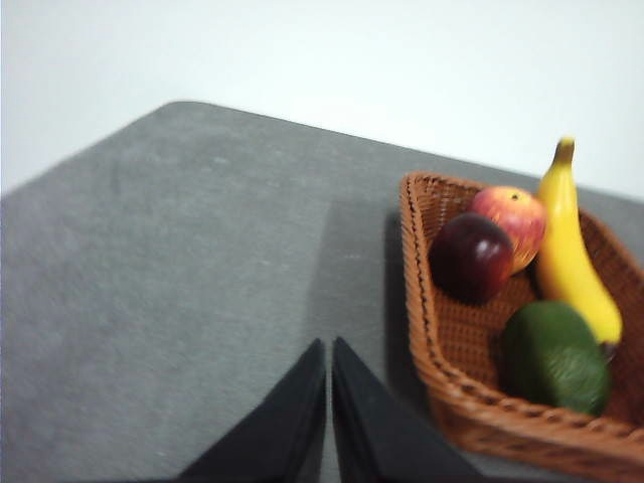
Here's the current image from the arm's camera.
To the gripper's fingertips, which is closer: the wicker basket at (453, 334) or the avocado?
A: the wicker basket
B: the avocado
Answer: B
Which side of the jaws is the banana on in the picture, left or right?
A: left
B: right
Answer: B
Within the camera frame, is the avocado situated up or down from the banana?
A: down
B: up
Answer: A
